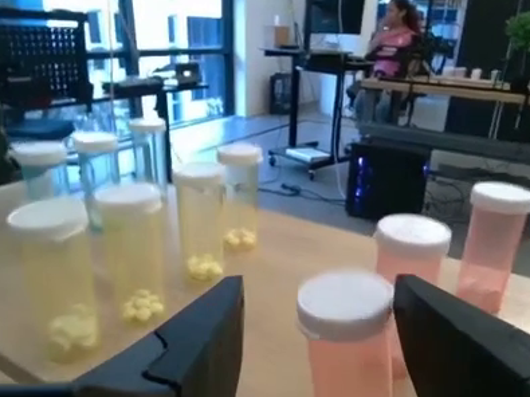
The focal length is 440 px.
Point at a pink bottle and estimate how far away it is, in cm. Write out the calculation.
Pixel: (501, 201)
Opposite edges: (467, 237), (515, 253)
Apparent size = √((515 − 467)² + (253 − 237)²) = 51 px
Real size ≈ 2.3 cm
Depth = focal length × real size / apparent size = 440 × 2.3 / 51 = 19.8 cm
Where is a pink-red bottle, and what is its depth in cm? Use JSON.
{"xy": [412, 238], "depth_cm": 15.2}
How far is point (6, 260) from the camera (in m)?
0.25
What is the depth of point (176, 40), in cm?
390.3
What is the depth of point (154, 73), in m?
2.81
